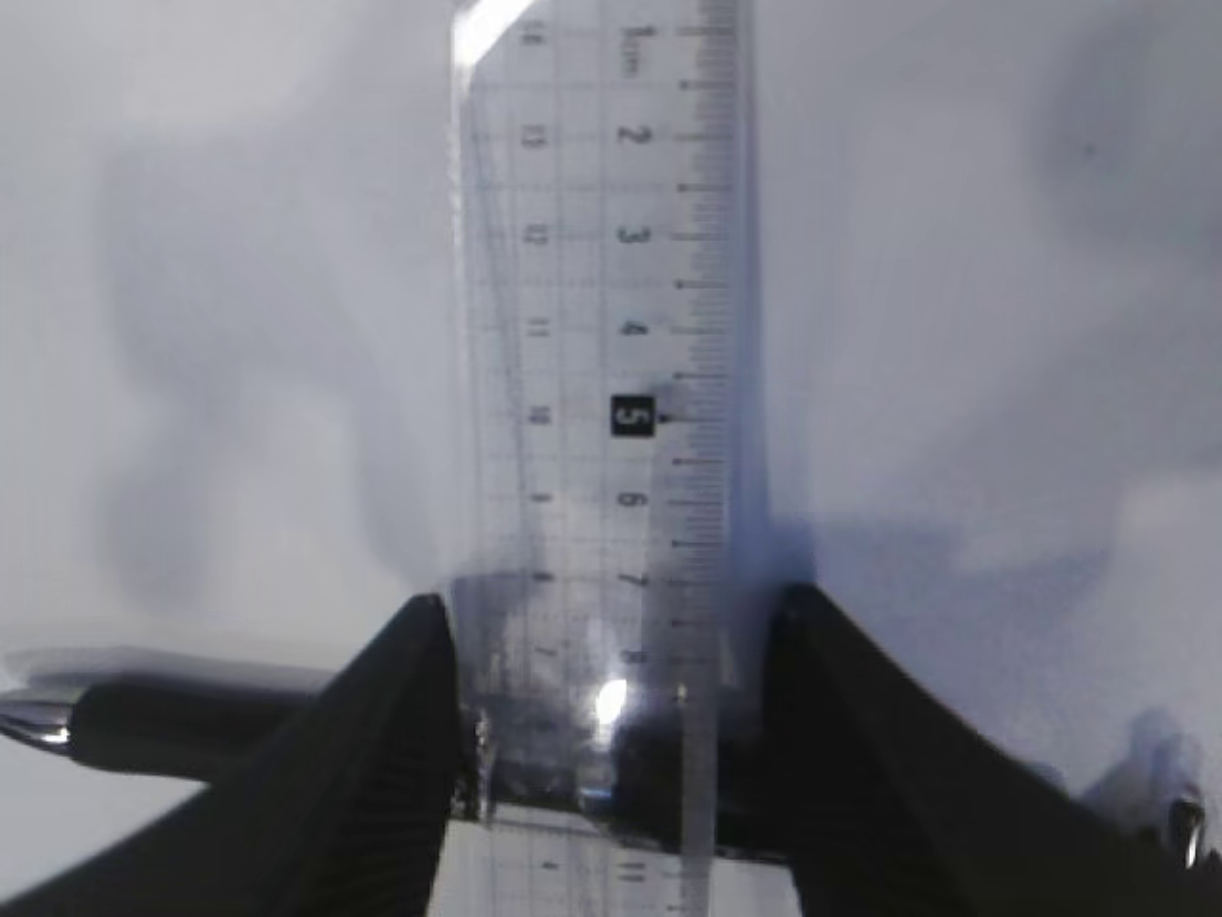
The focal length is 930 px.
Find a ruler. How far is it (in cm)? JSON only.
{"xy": [596, 106], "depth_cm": 9.7}
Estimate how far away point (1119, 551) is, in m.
0.111
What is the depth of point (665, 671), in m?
0.116
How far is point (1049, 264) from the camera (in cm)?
10.0
